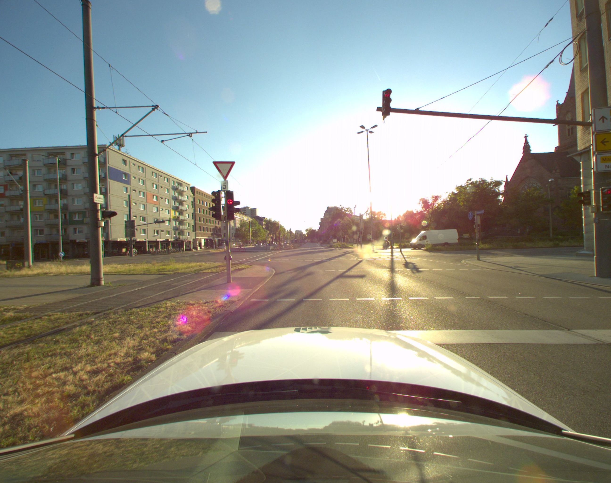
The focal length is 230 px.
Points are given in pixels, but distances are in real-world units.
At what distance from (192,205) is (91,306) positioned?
3025 inches

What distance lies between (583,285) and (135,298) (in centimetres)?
1404

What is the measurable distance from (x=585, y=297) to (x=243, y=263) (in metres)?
17.1

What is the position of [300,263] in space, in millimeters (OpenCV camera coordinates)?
(-622, 1606, 15871)

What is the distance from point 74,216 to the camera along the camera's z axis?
43590 mm

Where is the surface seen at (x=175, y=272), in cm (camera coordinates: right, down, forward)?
(-749, 174, 1273)

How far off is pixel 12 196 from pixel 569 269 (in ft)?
245

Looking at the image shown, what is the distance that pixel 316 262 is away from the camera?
1666 cm

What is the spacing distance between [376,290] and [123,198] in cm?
5738

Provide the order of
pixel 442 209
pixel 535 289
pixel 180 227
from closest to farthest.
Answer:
pixel 535 289 → pixel 180 227 → pixel 442 209

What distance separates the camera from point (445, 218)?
2759 inches

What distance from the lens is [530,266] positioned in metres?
11.7

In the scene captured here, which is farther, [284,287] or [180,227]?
[180,227]

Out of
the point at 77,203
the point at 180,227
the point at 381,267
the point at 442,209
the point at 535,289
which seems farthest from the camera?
the point at 442,209

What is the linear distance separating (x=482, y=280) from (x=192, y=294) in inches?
390

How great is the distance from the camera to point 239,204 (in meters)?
8.93

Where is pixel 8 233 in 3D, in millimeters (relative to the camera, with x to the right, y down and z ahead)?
(-57205, -1332, 43442)

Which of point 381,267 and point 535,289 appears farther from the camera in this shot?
point 381,267

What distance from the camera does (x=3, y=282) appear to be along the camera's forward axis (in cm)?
1023

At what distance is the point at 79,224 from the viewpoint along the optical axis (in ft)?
142

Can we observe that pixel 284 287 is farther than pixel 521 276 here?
No

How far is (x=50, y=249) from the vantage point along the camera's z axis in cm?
4349

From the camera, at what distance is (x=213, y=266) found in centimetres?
1539
